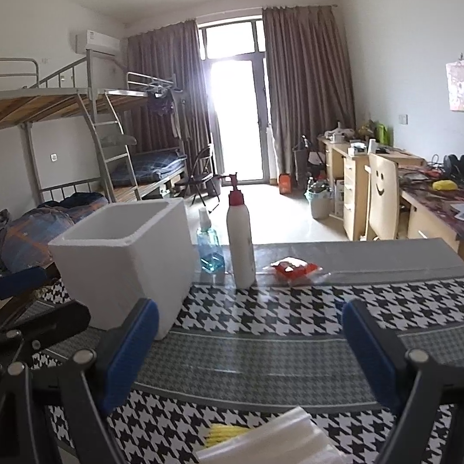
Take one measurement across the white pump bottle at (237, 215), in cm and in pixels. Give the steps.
True size: about 18.8 cm
Edges: (233, 175), (245, 288)
Apparent size = sqrt((245 - 233)^2 + (288 - 175)^2) = 114 px
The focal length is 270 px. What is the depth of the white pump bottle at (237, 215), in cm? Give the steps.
Depth = focal length * true size / apparent size = 270 * 18.8 / 114 = 44.5 cm
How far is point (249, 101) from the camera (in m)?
3.511
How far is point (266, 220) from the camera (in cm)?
265.9
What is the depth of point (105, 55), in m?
2.682
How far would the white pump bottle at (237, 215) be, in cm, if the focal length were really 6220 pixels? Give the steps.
Depth = focal length * true size / apparent size = 6220 * 18.8 / 114 = 1025.8 cm
